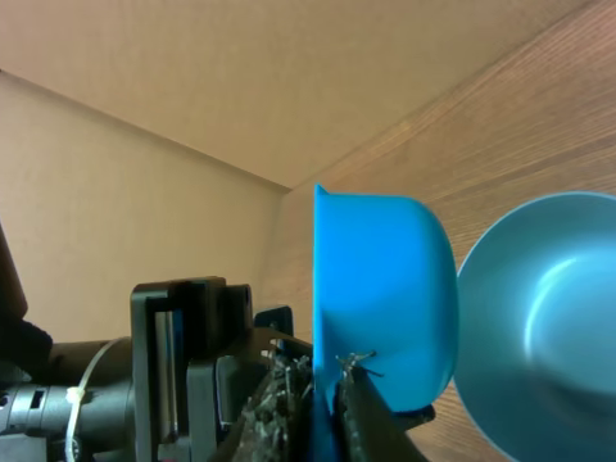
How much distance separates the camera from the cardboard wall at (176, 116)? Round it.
30 in
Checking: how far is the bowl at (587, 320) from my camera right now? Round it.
11 in
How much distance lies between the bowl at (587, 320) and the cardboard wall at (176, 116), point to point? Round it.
28 in
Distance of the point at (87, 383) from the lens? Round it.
6 in
